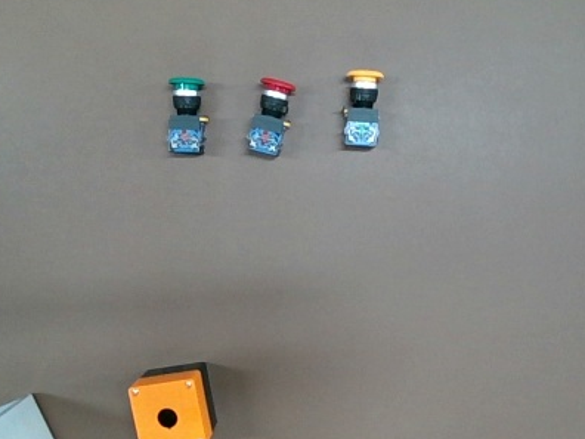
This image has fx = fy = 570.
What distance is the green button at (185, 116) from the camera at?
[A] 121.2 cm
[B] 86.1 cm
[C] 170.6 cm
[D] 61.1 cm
D
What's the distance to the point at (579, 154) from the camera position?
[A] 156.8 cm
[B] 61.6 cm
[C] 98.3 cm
B
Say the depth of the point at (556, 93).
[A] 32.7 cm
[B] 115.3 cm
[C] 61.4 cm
C
